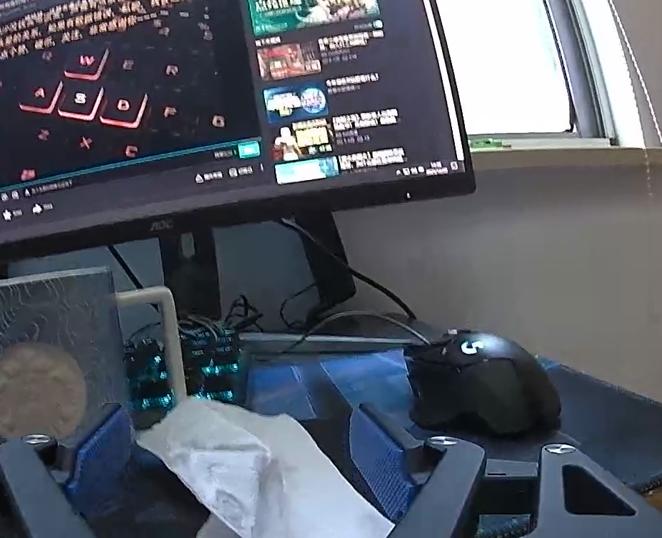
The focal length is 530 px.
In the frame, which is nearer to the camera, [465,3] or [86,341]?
[86,341]

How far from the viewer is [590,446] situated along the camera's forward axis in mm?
194

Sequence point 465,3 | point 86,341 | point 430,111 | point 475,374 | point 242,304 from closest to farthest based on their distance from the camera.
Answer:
1. point 86,341
2. point 475,374
3. point 430,111
4. point 242,304
5. point 465,3

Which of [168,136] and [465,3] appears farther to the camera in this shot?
[465,3]

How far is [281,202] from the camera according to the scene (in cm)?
48.2

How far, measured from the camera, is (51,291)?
6.80 inches

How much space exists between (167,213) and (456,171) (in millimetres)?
268

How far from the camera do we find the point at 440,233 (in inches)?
27.99

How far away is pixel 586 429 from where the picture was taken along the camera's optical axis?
21.1cm

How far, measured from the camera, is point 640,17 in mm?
774

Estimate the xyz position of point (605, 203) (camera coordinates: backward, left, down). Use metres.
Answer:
(-0.754, -0.434, -0.104)

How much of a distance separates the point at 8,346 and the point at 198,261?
0.414 metres

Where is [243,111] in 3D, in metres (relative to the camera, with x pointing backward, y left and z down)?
(-0.476, 0.078, -0.146)

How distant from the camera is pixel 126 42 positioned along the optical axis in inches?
18.43

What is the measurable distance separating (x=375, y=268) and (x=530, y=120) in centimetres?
42.0

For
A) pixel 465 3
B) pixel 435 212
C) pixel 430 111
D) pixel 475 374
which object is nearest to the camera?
pixel 475 374

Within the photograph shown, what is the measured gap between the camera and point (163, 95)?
18.62 inches

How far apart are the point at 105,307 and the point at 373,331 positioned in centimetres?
34.4

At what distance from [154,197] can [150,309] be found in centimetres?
12.4

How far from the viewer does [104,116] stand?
0.470m

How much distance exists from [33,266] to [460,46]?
0.743 metres

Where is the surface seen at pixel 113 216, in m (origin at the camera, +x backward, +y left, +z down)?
(-0.475, 0.205, -0.051)

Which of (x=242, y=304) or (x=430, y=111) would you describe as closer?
(x=430, y=111)
